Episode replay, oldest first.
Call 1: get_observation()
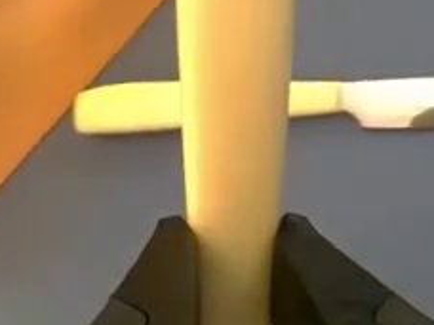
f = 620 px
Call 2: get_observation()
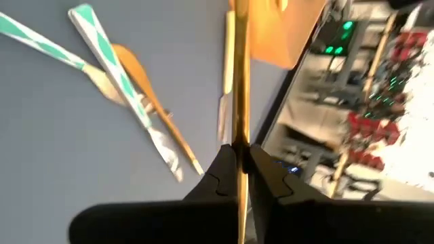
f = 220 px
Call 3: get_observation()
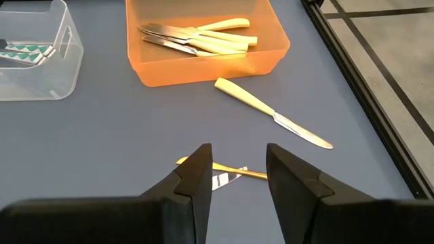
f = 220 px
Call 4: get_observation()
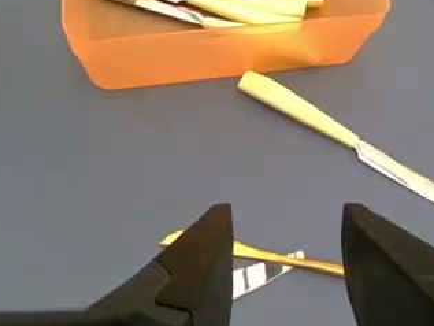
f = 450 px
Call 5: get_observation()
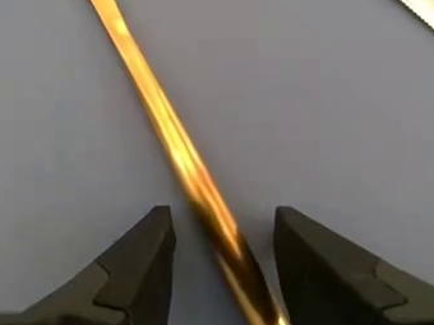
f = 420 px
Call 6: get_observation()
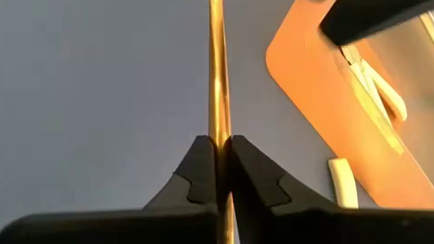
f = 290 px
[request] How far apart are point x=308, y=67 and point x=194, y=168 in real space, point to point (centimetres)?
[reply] roughly 19.9 centimeters
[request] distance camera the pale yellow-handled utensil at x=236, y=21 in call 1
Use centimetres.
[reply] roughly 7.9 centimeters
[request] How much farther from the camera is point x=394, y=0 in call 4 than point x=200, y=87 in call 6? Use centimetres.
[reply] 23.8 centimeters
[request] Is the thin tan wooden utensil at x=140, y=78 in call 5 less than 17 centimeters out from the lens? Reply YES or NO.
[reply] YES
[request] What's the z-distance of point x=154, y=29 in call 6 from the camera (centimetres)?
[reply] roughly 19.3 centimeters
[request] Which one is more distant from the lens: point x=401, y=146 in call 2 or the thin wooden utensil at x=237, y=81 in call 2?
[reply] point x=401, y=146 in call 2
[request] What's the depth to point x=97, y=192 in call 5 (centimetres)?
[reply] roughly 10.5 centimeters
